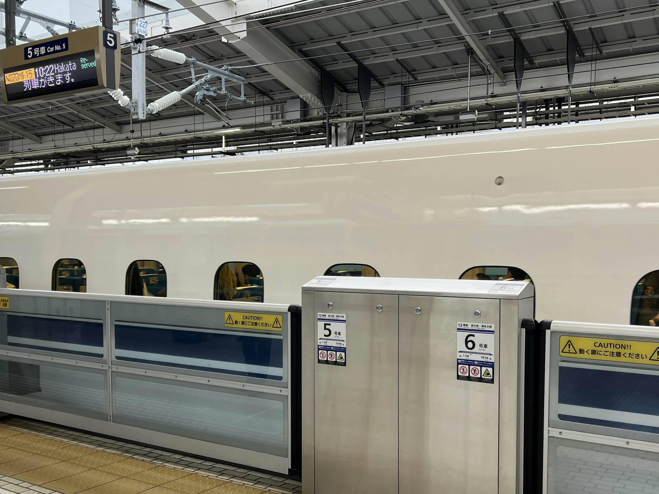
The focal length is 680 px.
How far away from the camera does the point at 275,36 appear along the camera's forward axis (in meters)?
13.0

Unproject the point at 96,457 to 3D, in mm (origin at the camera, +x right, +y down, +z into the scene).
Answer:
(-1896, 1714, 5488)

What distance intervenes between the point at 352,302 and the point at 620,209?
216cm

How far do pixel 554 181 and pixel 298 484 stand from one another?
2.98 meters

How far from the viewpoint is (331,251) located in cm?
618

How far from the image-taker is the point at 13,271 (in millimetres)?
8641

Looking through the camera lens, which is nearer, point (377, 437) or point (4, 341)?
point (377, 437)

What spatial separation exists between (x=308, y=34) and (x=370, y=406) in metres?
9.94

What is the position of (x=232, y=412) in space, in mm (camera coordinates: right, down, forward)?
(-729, 1247, 5103)

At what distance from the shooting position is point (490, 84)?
12597 millimetres

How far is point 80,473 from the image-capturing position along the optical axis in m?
5.10

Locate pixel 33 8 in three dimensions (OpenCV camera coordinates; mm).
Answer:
(-6806, -5489, 16093)

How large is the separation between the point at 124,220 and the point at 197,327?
2828mm

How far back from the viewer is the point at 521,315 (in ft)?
12.6

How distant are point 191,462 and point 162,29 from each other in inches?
383

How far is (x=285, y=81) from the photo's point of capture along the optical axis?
13.5 m

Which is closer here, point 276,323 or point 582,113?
point 276,323

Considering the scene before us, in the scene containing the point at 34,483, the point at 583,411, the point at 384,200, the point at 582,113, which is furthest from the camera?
the point at 582,113

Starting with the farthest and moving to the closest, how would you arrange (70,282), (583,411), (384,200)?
1. (70,282)
2. (384,200)
3. (583,411)

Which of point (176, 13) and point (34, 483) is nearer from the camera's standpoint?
point (34, 483)

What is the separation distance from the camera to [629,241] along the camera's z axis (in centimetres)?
489

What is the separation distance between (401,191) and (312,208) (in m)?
0.90

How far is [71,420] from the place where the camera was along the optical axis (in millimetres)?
6178
